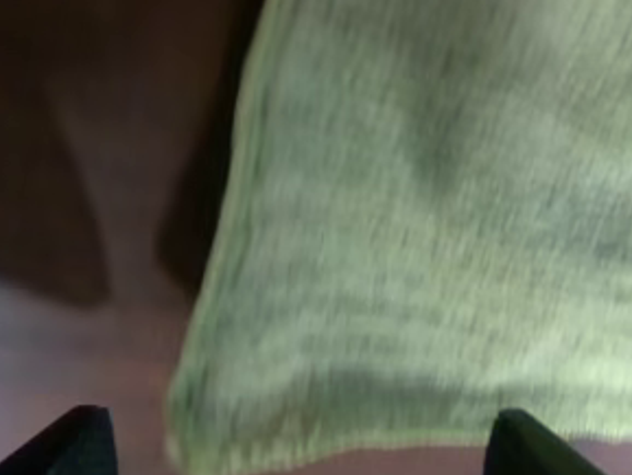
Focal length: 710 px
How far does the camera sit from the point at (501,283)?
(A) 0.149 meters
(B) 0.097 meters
(A)
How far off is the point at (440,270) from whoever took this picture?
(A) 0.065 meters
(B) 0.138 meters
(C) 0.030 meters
(B)
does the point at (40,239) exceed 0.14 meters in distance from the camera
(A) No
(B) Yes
(A)
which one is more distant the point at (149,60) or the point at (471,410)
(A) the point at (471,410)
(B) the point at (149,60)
(A)
